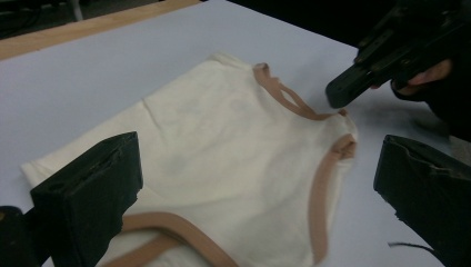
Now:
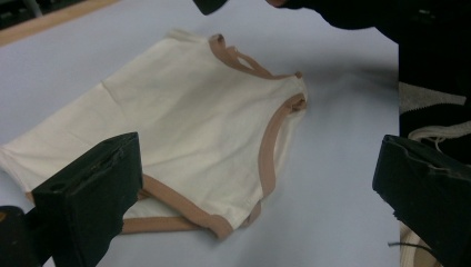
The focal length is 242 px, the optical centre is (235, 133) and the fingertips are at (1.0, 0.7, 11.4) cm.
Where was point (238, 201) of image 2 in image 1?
[285, 266]
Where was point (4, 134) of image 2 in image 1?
[38, 147]
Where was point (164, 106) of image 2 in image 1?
[206, 136]
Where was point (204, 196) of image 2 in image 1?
[247, 254]
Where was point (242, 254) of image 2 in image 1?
out of view
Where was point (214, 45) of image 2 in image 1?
[259, 73]
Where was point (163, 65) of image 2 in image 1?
[206, 89]
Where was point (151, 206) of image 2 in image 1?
[188, 257]
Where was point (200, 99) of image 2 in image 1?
[243, 133]
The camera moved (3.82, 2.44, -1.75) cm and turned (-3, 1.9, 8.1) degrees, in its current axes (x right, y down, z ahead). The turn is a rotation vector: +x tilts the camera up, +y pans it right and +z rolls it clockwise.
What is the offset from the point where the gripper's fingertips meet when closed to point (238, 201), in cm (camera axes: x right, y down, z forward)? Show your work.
Match in image 1: (285, 266)
Lens distortion: small
Corrected for the turn = (285, 266) rotated by (3, -1.9, -8.1) degrees = (292, 242)
Disparity in x = 292 - 238 = 54 px
Pixels from centre = 292 - 235 = 57 px
Depth = (focal length × move right - pixels from centre × move ahead) / disparity = (242 × 3.82 - 57 × (-1.75)) / 54 = (924.44 - (-99.75)) / 54 = 1024.19 / 54 = 19.0 cm
Right of the camera = (x - centre x) × depth / focal length = (238 - 235) × 19.0 / 242 = 0.2 cm
Down from the camera = (y - centre y) × depth / focal length = (201 - 133) × 19.0 / 242 = 5.3 cm
From the fingertips = (right, down, depth) - fingertips = (0.2, 5.3, 19.0) - (1.0, 0.7, 11.4) = (-0.8, 4.6, 7.6) cm
Would closing now pinch that exact spot? no
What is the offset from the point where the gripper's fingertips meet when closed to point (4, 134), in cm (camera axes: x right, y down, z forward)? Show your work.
Match in image 1: (38, 147)
Lens distortion: small
Corrected for the turn = (38, 147) rotated by (3, -1.9, -8.1) degrees = (28, 163)
Disparity in y = 163 - 134 = 29 px
Pixels from centre = 163 - 133 = 30 px
Depth = (focal length × move down - pixels from centre × move ahead) / disparity = (242 × 2.44 - 30 × (-1.75)) / 29 = (590.48 - (-52.5)) / 29 = 642.98 / 29 = 22.2 cm
Right of the camera ≈ -21.4 cm
Down from the camera ≈ 0.0 cm
From the fingertips = (right, down, depth) - fingertips = (-21.4, 0.0, 22.2) - (1.0, 0.7, 11.4) = (-22.4, -0.7, 10.8) cm
Would closing now pinch that exact spot? no
